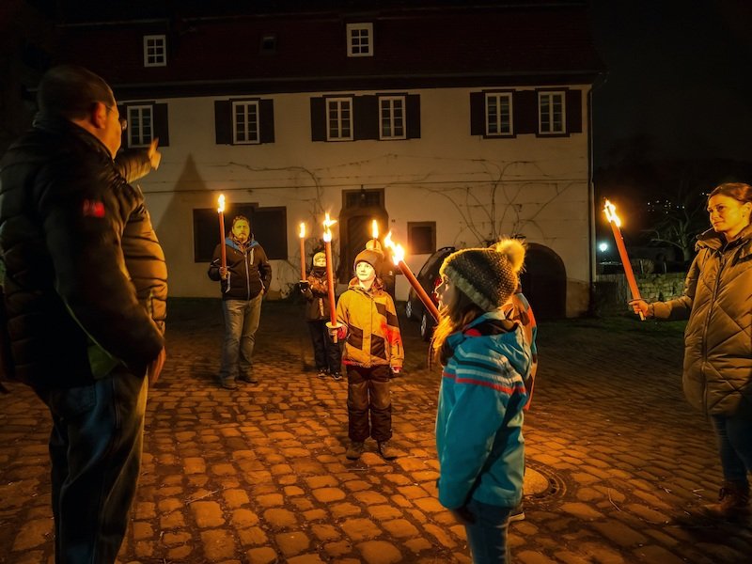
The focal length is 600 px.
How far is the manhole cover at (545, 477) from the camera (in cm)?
448.8
